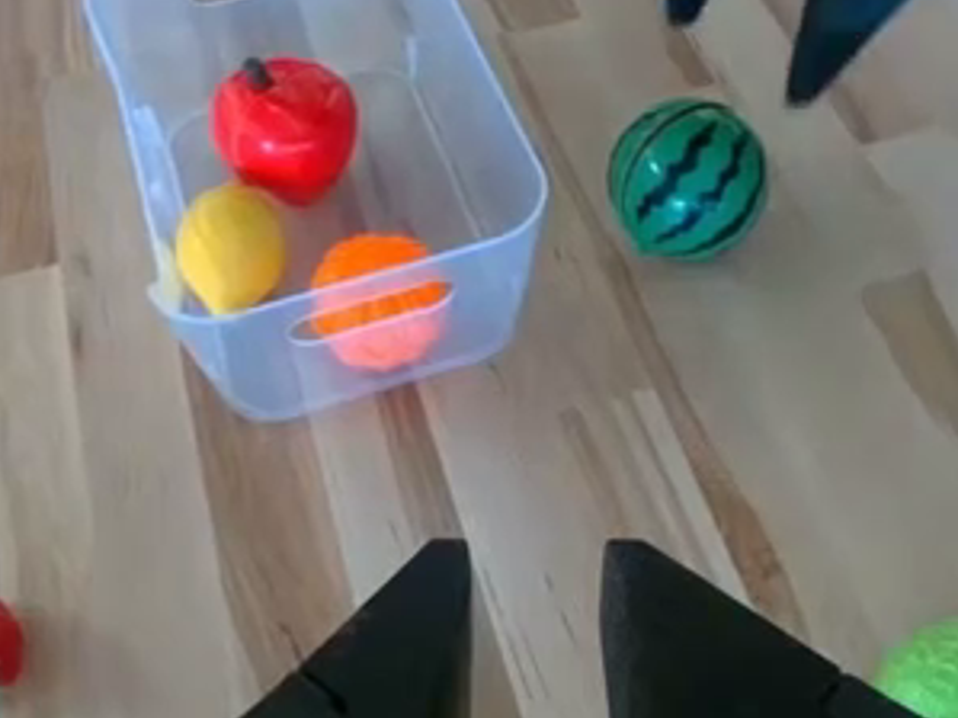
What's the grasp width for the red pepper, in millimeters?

57 mm

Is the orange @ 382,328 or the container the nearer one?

the orange

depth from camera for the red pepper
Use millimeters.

407 mm

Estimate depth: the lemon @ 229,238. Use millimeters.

388 mm

